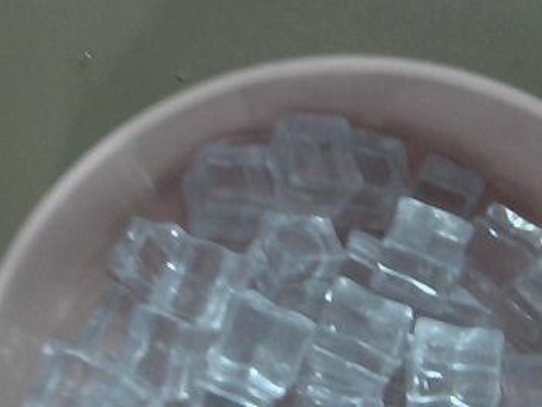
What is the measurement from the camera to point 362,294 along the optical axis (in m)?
0.215

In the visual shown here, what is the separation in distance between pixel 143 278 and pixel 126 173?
3.7 cm

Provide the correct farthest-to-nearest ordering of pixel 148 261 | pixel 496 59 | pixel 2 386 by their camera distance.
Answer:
pixel 496 59, pixel 148 261, pixel 2 386

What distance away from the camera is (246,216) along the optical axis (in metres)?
0.220

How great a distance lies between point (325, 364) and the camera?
21.4 centimetres

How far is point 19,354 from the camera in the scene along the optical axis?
205mm

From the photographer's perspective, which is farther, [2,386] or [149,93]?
[149,93]

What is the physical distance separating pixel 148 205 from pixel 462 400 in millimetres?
109

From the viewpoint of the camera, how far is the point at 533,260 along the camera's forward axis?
21.4 cm

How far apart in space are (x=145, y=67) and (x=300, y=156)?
0.093 metres

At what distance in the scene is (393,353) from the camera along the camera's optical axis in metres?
0.213

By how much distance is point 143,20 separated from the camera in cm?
27.6

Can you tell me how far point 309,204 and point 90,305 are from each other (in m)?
0.076

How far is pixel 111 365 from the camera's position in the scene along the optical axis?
0.713ft

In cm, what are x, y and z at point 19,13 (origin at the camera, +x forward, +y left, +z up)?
(27.8, 10.1, 7.6)

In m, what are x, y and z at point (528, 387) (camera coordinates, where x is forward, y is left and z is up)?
(0.213, -0.073, -0.052)

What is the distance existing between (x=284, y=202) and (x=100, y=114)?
0.100 metres

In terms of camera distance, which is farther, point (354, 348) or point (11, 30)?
point (11, 30)

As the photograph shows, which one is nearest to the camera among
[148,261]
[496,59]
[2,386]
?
[2,386]

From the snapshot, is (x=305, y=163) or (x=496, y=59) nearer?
(x=305, y=163)

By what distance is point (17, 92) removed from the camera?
28.0 centimetres

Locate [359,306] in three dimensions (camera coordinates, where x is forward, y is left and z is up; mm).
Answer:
(215, -26, -30)

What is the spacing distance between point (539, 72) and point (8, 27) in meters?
0.206
